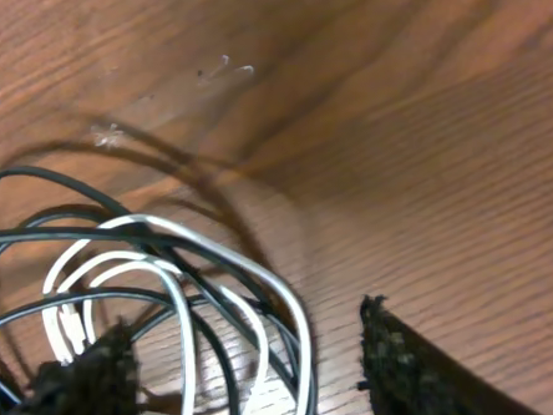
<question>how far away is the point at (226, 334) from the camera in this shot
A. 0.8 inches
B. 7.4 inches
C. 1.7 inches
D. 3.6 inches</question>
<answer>B</answer>
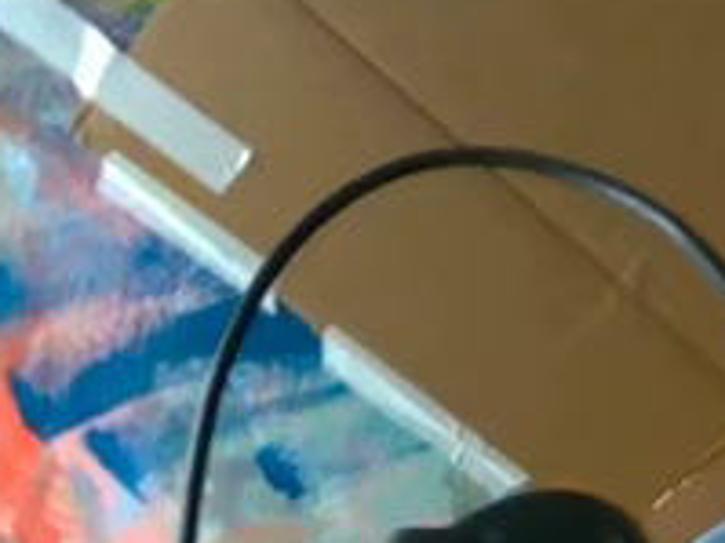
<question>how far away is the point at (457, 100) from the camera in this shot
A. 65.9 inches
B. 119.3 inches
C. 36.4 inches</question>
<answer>C</answer>
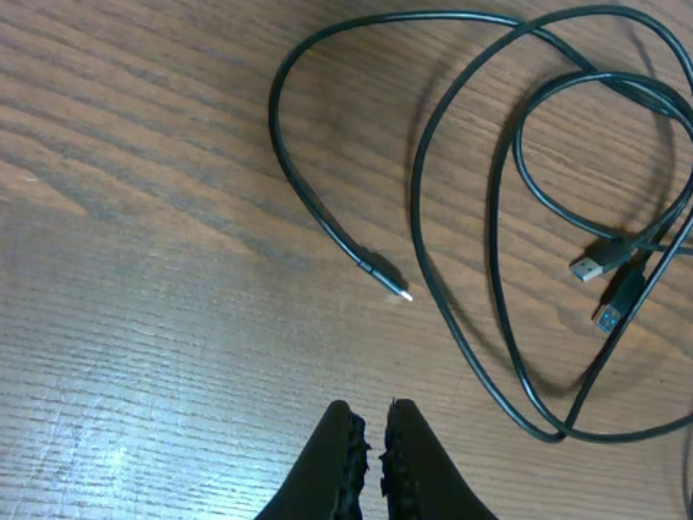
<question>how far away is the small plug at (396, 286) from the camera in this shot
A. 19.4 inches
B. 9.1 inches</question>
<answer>B</answer>
